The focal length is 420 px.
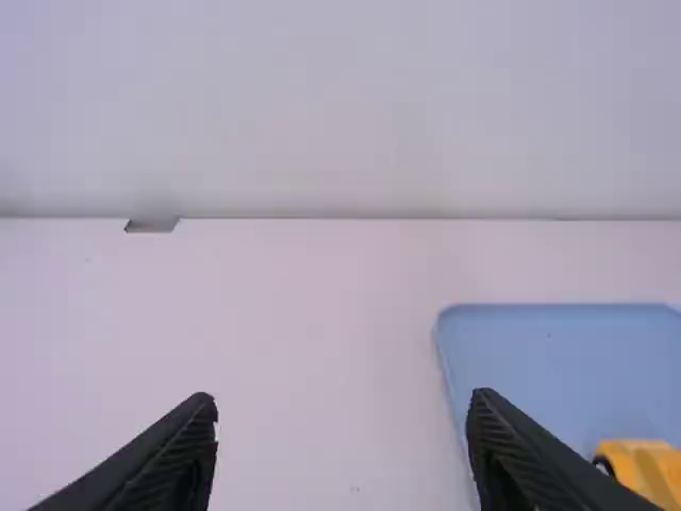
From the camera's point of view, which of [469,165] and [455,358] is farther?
[469,165]

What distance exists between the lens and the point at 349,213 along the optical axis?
0.59 meters

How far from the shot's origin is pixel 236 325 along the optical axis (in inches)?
16.67

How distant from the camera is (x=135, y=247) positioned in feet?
1.69

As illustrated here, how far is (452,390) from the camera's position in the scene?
0.36m

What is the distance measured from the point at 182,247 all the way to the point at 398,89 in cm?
32.3

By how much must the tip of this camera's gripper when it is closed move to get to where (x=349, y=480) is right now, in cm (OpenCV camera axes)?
(0.5, 13.0, 21.5)

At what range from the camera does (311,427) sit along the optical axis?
0.34 metres

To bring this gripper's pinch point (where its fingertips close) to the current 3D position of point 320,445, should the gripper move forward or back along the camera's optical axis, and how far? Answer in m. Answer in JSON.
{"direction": "forward", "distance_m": 0.236}

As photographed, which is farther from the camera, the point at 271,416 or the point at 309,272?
the point at 309,272

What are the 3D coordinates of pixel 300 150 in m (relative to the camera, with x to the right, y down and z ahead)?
(-0.052, -0.140, 0.531)

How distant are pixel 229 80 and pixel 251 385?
33.9 centimetres

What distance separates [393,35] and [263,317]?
332 mm

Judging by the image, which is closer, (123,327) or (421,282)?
(123,327)

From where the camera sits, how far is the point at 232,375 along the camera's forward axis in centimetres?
37.8

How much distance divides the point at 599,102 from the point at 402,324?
0.36 meters

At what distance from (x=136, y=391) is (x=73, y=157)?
1.128ft

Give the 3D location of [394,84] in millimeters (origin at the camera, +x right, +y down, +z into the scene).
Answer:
(60, -203, 480)

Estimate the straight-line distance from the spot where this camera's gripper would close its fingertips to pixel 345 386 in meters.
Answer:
0.29

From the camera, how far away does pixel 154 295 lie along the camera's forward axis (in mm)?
453

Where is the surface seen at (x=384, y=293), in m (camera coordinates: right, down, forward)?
(0.047, 0.036, 0.462)

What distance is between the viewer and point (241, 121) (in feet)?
1.66

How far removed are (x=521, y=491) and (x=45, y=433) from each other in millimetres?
390

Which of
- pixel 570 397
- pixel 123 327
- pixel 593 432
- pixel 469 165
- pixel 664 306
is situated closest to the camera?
pixel 593 432

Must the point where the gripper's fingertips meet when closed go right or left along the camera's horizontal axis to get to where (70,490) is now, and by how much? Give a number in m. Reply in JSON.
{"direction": "left", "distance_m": 0.037}

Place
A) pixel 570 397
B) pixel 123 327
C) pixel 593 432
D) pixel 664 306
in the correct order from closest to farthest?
pixel 593 432, pixel 570 397, pixel 123 327, pixel 664 306

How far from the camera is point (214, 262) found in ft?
1.63
